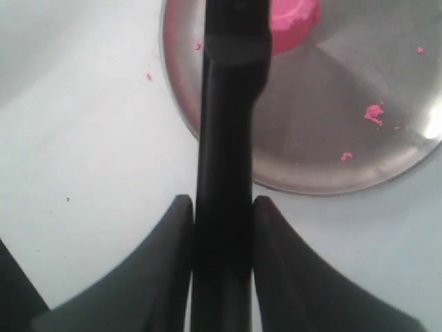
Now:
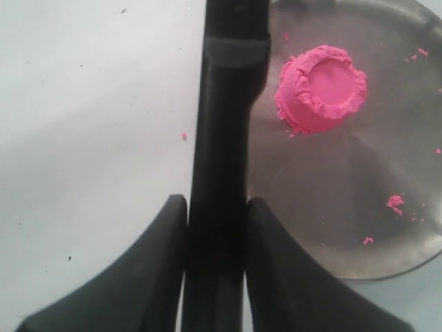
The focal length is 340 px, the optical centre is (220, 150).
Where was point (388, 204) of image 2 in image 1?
[366, 116]
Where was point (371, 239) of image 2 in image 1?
[349, 154]
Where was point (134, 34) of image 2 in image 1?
out of view
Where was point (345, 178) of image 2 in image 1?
[317, 96]
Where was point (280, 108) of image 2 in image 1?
hidden
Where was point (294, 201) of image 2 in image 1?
[266, 127]
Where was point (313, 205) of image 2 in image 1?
[285, 128]
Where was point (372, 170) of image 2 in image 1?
[346, 83]
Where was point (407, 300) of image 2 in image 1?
[395, 210]
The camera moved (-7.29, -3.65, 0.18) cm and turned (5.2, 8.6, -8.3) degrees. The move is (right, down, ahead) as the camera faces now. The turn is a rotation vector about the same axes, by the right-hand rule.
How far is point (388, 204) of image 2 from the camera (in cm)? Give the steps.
In image 1: (366, 116)
Lens distortion: small
Corrected for the turn = (366, 116) rotated by (-5.2, -8.6, 8.3) degrees = (310, 165)
Disparity in x = 310 - 388 = -78 px
Pixels from centre = 310 - 220 = 90 px
Depth = (focal length * move right - pixels from centre * move ahead) / disparity = (340 * (-7.29) - 90 * 0.18) / (-78) = (-2478.6 - 16.2) / (-78) = -2494.8 / (-78) = 32.0 cm
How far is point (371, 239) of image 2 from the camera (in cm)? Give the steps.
In image 1: (349, 154)
Lens distortion: small
Corrected for the turn = (349, 154) rotated by (-5.2, -8.6, 8.3) degrees = (290, 198)
Disparity in x = 290 - 371 = -81 px
Pixels from centre = 290 - 220 = 70 px
Depth = (focal length * move right - pixels from centre * move ahead) / disparity = (340 * (-7.29) - 70 * 0.18) / (-81) = (-2478.6 - 12.6) / (-81) = -2491.2 / (-81) = 30.8 cm
